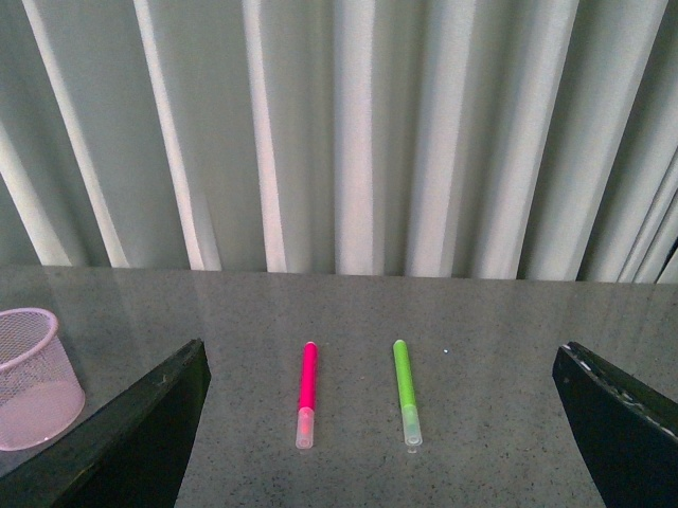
| forward gap from the gripper tips along the tool axis to the pink pen | 0.228 m |
| horizontal and vertical TCP correction for the pink pen | 0.041 m left, then 0.262 m down |
